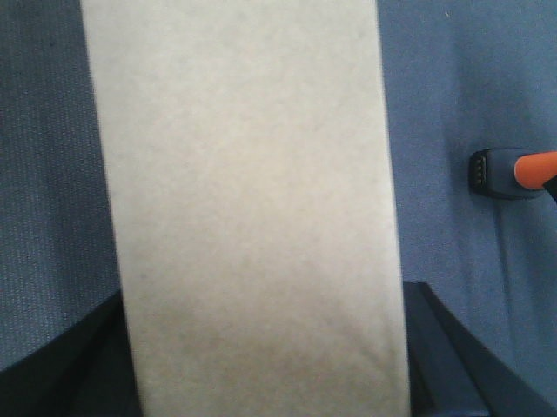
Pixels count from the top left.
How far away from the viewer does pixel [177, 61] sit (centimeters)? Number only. 7.4
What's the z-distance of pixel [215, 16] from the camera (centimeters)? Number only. 7.3
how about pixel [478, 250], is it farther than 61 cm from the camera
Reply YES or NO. NO
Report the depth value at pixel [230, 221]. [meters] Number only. 0.074
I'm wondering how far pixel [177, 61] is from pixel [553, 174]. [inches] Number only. 15.1
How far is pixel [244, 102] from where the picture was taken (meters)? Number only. 0.074
